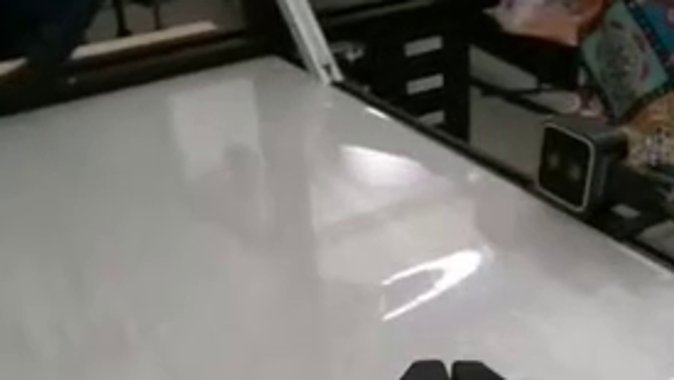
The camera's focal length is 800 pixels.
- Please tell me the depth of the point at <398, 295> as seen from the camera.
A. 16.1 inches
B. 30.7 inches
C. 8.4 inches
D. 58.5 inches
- A
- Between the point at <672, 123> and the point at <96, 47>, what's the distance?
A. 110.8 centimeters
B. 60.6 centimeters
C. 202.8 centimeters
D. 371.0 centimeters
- C
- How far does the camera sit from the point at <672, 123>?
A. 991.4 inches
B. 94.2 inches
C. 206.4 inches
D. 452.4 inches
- B
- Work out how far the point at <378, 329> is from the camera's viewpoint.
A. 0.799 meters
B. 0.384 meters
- B
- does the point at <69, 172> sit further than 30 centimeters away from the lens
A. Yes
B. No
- A
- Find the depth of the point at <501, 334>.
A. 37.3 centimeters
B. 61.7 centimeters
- A
